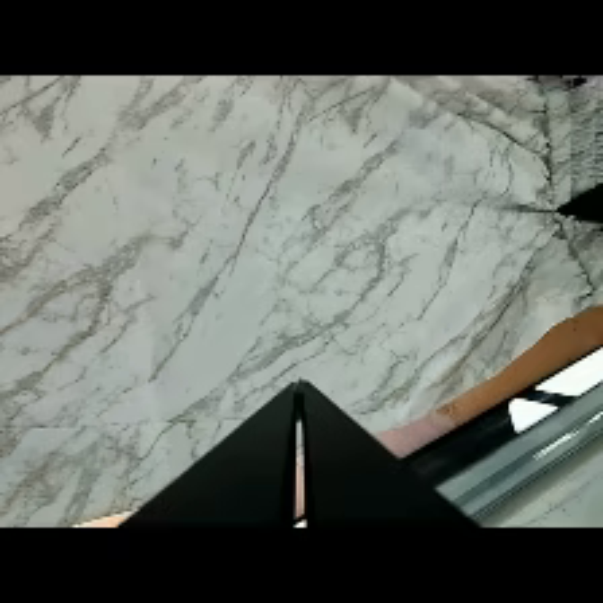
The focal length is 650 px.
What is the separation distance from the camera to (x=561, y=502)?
46.5cm

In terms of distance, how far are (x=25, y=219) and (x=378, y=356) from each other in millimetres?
206

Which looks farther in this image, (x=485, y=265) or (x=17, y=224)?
(x=485, y=265)

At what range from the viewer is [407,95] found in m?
0.382

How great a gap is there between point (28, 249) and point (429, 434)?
0.844 feet

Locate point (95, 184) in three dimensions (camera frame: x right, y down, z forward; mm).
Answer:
(-86, -59, 299)

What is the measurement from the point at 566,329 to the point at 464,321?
3.83 inches

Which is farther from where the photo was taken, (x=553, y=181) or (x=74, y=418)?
(x=553, y=181)

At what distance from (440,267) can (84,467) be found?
23.7 centimetres

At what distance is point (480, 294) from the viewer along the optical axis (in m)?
0.419

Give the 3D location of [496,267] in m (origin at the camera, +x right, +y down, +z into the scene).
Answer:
(0.142, -0.029, 0.426)

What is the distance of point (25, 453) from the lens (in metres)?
0.291

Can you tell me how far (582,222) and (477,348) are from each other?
0.134m

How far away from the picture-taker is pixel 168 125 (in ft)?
1.027

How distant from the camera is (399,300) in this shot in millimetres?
388

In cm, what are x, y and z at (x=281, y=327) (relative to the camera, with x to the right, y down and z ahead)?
(0.0, 0.8, 35.2)

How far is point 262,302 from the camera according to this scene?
346 mm

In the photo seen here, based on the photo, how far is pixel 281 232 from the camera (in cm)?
34.8

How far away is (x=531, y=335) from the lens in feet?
1.453

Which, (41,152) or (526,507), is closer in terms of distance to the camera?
(41,152)

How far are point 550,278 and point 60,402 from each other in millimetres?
335
